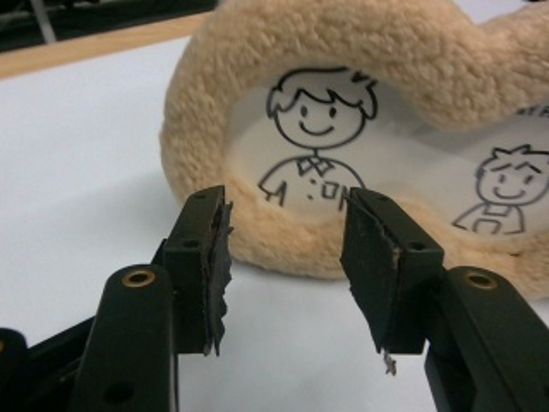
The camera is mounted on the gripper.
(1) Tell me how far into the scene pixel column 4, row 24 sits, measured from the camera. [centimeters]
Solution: Maybe 142.8 cm.
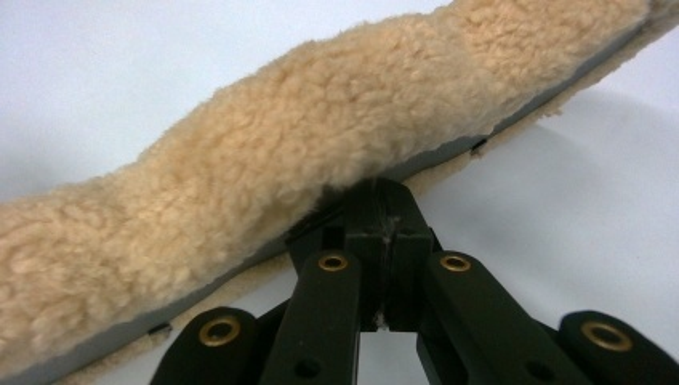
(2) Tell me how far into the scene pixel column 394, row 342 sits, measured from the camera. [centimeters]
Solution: Maybe 15.5 cm.
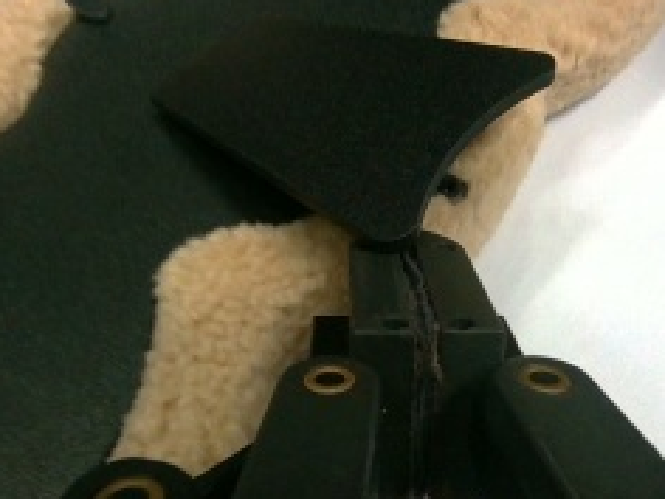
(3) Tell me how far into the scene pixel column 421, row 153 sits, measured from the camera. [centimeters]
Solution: Maybe 8.9 cm.
